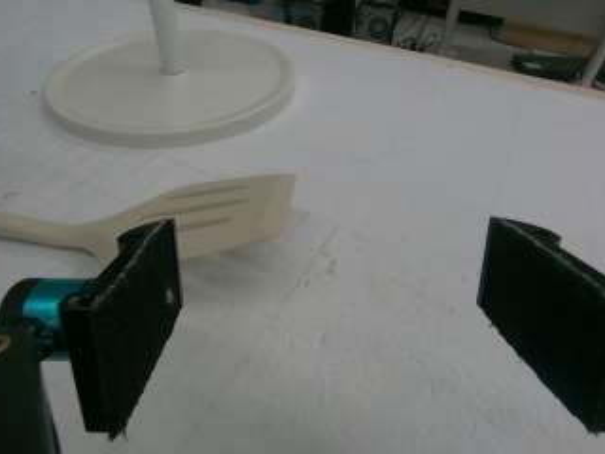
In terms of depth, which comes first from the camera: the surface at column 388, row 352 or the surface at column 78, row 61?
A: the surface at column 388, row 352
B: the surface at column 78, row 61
A
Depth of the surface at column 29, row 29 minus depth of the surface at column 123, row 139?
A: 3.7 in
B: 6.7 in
B
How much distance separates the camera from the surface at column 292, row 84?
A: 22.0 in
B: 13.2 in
B
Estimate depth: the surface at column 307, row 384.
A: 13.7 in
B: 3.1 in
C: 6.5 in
C
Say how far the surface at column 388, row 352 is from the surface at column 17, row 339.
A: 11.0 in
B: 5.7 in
B
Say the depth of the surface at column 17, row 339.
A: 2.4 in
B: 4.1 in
A
